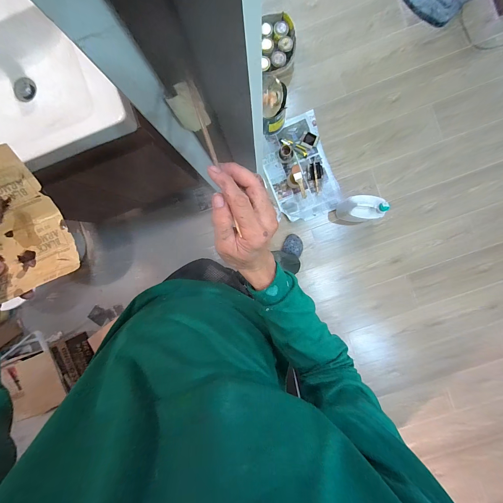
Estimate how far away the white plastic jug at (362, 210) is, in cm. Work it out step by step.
Opposite edges: (335, 210), (390, 206)
Real span ≈ 26.8 cm
Span in pixels = √((390 − 335)² + (210 − 206)²) = 55 px
Focal length ≈ 250 px
Distance from the camera = focal length × real span / span in pixels = 250 × 26.8 / 55 = 121.8 cm
